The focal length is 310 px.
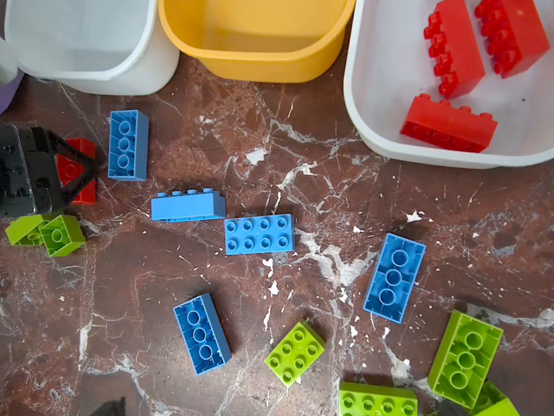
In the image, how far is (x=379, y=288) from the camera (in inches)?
10.54

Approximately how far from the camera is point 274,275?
302 millimetres

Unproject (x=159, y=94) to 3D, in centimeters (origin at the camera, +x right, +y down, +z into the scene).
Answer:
(-12.6, -11.1, 34.8)

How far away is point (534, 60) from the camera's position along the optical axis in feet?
0.837

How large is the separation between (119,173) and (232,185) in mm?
121

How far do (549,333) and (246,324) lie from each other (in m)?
0.258

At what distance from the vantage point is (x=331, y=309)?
0.288 metres

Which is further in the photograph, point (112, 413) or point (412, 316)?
point (412, 316)

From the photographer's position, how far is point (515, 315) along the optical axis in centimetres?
25.7

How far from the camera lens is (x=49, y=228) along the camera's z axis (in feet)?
1.108

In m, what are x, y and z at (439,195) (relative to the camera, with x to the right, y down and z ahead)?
(0.143, -0.009, 0.279)

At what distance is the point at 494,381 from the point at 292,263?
0.194 metres

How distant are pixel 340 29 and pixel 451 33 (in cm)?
9.2

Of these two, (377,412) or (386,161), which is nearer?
(377,412)

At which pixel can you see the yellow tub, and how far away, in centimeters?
(256, 8), 32.9 centimeters

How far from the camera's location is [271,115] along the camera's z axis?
31.9 cm

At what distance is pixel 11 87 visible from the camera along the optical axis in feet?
1.228

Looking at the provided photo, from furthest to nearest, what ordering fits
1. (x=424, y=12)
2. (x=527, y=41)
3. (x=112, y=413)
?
1. (x=424, y=12)
2. (x=527, y=41)
3. (x=112, y=413)
